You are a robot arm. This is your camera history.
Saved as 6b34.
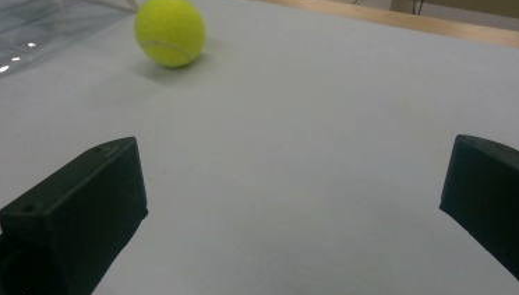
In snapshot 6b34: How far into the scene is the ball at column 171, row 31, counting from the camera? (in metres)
approx. 0.282 metres
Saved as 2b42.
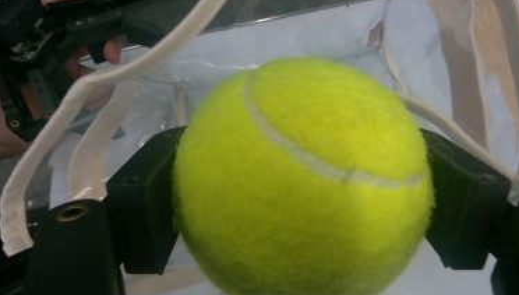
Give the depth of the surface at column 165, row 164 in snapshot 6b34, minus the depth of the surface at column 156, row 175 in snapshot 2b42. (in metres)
0.147 metres
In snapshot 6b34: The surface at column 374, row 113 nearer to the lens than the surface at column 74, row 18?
yep
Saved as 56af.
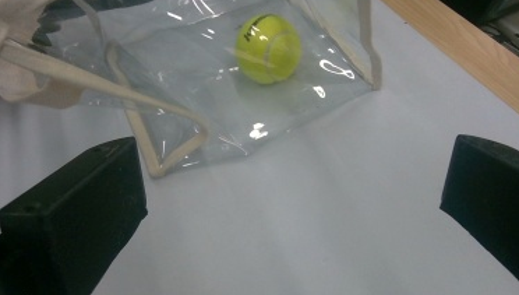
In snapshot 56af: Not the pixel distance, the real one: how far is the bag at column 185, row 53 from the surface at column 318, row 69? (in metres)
approx. 0.158 metres
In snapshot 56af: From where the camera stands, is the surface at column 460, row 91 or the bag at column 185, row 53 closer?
the surface at column 460, row 91
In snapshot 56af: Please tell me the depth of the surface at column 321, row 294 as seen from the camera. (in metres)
approx. 0.220 metres
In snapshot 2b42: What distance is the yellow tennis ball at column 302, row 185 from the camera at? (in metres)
approx. 0.063 metres
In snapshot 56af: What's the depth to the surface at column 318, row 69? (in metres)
approx. 0.340 metres
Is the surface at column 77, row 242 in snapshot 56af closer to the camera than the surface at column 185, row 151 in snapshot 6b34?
yep
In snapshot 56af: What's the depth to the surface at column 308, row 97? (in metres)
approx. 0.320 metres
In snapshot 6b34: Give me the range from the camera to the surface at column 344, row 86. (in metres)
approx. 0.279 metres
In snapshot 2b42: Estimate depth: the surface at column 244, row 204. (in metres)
approx. 0.066 metres
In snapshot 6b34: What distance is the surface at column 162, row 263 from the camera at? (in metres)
approx. 0.168 metres
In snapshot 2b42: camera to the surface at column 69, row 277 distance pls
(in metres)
approx. 0.053 metres
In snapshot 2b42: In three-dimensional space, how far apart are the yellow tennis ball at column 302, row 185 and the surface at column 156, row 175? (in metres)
approx. 0.037 metres
